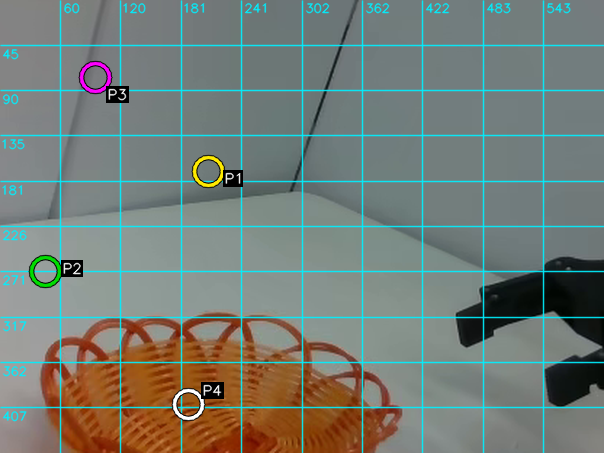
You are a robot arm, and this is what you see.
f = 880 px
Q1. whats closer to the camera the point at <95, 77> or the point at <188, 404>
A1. point at <188, 404>

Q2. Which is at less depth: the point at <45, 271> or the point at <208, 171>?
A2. point at <45, 271>

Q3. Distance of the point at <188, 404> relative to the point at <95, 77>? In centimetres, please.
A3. 28

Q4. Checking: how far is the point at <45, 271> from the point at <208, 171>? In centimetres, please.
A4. 28

